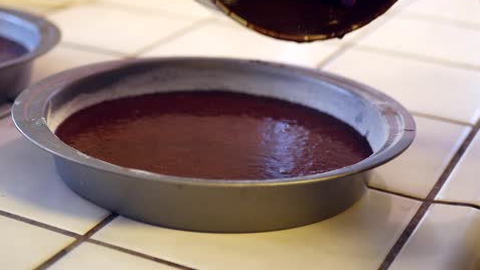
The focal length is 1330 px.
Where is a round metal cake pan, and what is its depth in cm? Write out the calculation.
Pixel: (214, 193)
Endpoints: (18, 127), (402, 151)
Size in pixels = √((402 − 18)² + (151 − 127)²) = 385 px
Physical size ≈ 24.5 cm
Distance from the camera = focal length × physical size ÷ size in pixels = 1330 × 24.5 ÷ 385 = 84.6 cm
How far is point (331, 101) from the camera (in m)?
0.96
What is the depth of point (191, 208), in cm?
80.7
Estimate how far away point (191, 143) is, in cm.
90.2
